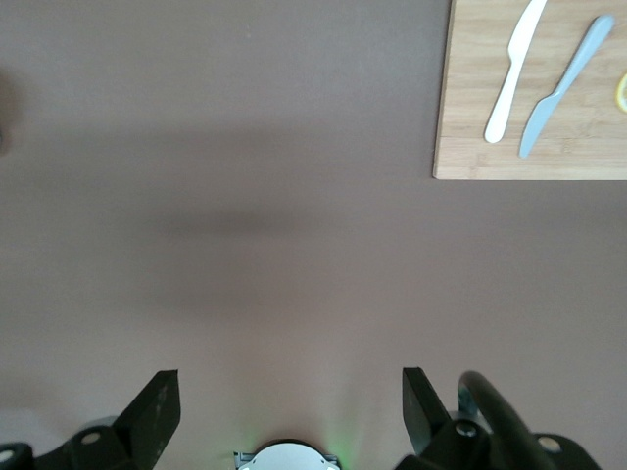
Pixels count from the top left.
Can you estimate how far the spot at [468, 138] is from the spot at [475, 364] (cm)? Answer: approx. 37.0 cm
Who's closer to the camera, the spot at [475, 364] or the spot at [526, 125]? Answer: the spot at [526, 125]
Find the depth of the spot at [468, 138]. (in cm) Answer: approx. 48.1 cm
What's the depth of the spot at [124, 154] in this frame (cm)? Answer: approx. 49.4 cm
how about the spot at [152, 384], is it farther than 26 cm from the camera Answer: no
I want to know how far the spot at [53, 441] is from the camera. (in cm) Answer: approx. 66.6 cm
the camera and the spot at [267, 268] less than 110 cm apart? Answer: yes
